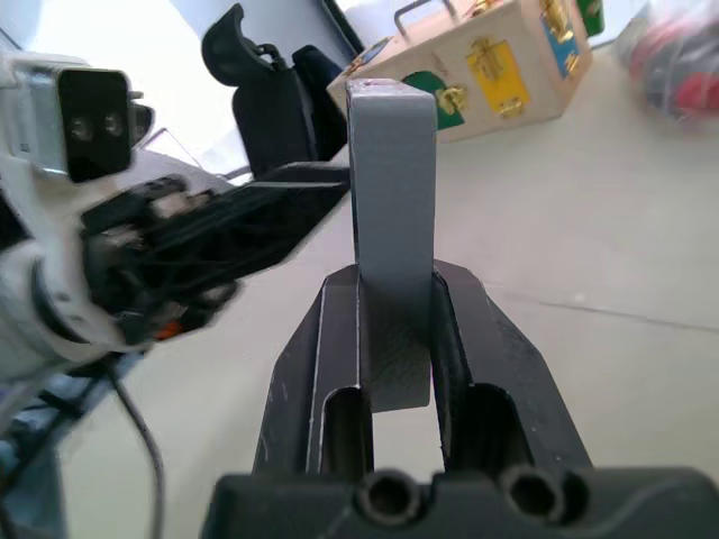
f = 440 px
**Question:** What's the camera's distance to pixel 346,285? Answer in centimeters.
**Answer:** about 8.6 cm

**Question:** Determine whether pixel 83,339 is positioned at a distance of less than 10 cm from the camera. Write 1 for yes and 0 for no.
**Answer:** 0

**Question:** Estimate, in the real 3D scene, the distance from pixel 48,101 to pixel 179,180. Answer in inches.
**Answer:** about 1.9 in

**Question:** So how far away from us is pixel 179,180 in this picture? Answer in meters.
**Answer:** about 0.174 m

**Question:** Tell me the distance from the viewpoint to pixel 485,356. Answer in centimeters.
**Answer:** about 6.5 cm

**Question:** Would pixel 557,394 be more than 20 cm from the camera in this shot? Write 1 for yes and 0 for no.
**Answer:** 0

